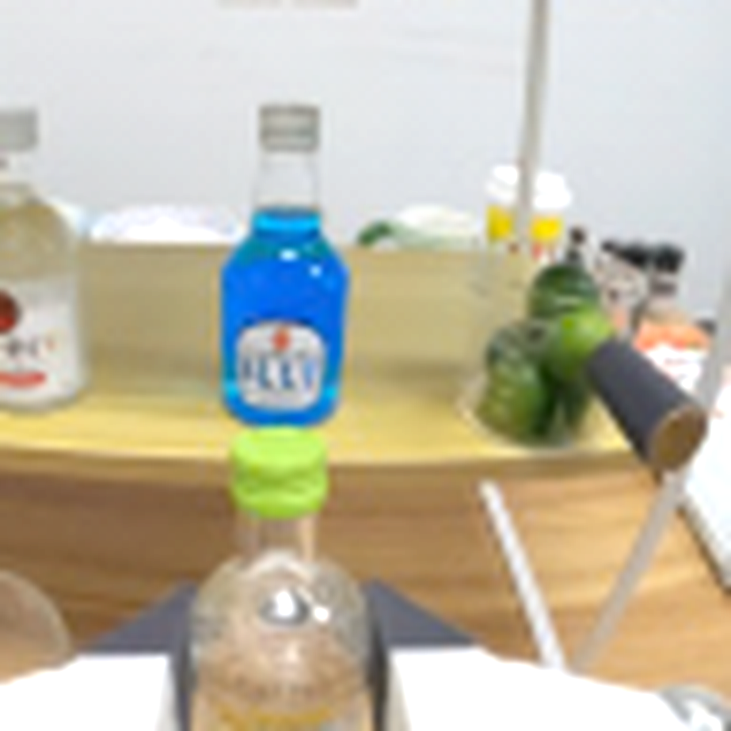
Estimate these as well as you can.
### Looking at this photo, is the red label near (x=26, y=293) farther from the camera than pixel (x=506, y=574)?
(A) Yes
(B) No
B

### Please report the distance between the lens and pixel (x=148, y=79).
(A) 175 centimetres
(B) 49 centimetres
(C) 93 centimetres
A

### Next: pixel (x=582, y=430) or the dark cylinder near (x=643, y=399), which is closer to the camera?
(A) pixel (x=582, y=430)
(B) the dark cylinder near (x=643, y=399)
B

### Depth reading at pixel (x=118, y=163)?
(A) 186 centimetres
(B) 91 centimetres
A

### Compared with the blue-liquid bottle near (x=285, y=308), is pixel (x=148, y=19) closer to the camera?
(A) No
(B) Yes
A

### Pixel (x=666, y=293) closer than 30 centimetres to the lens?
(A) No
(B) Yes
A

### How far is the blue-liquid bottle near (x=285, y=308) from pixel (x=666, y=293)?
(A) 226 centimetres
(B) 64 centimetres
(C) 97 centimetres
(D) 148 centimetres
B

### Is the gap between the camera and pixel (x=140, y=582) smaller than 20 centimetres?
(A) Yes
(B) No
B

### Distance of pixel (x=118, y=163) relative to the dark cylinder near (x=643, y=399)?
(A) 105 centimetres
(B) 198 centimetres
B

